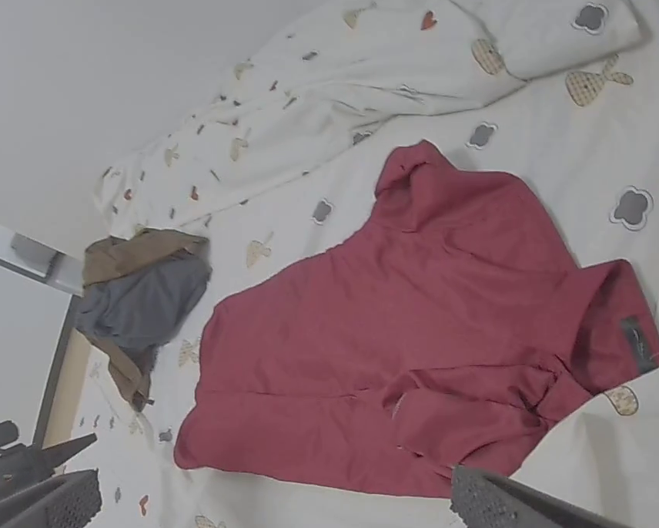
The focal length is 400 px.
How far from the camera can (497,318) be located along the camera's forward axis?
0.39 m

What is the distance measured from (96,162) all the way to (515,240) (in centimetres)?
161.3

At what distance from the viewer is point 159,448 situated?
0.69m

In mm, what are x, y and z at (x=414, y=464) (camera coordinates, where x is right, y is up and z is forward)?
(89, -199, 375)

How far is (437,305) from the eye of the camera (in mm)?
450

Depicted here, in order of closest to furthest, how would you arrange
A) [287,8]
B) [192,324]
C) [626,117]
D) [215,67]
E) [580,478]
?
1. [580,478]
2. [626,117]
3. [192,324]
4. [287,8]
5. [215,67]

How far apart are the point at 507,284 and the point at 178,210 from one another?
99.3 centimetres

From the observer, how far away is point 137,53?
108.2cm

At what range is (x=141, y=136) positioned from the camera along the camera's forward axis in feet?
4.47

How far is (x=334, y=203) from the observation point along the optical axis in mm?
669

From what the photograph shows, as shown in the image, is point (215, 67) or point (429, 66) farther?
point (215, 67)

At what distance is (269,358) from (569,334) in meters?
0.42

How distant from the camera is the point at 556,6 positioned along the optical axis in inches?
16.80

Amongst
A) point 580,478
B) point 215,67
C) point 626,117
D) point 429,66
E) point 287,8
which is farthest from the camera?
point 215,67

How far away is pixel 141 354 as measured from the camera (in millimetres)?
888

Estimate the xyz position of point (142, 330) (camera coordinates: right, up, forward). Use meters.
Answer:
(-0.414, -0.147, 0.822)

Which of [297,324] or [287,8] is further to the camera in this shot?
[287,8]

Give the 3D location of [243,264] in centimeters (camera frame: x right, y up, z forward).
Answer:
(-17.2, 0.0, 78.9)

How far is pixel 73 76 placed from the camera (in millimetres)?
1134

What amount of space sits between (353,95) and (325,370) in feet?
1.44

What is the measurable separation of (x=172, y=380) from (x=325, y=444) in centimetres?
47.0

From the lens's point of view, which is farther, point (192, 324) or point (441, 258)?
point (192, 324)

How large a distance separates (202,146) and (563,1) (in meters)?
0.89
